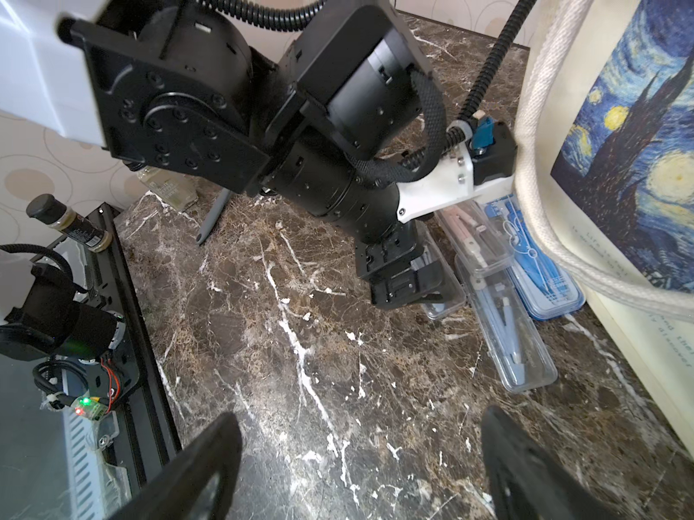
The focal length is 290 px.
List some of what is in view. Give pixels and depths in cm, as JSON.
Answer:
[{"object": "grey pen", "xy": [214, 216], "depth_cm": 48.2}]

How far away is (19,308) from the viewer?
1.027 ft

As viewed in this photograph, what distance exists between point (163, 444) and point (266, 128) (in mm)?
363

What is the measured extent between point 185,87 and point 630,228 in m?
0.29

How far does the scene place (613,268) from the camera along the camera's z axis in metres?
0.23

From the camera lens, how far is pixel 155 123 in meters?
0.14

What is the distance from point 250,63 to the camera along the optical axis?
158 millimetres

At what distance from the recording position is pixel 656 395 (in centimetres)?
22.4

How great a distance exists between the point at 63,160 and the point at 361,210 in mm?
619

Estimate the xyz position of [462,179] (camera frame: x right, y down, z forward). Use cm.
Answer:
(8.3, -5.4, 20.6)

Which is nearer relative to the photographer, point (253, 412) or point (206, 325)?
point (253, 412)

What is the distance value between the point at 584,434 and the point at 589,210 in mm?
173

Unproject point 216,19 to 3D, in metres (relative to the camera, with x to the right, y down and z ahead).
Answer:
(-0.064, -0.111, 0.146)

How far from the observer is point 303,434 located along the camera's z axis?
300 mm

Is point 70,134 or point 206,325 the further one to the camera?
point 206,325

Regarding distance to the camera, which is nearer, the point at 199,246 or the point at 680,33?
the point at 680,33

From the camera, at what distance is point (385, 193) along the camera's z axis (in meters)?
0.22

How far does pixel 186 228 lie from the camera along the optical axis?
50.2 centimetres
